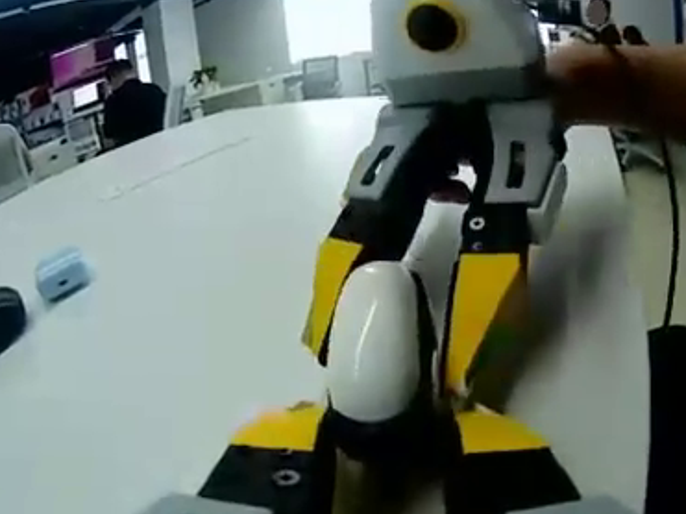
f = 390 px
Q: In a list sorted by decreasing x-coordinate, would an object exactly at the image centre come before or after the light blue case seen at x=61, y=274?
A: before
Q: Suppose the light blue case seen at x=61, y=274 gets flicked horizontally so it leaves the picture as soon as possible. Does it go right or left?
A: left
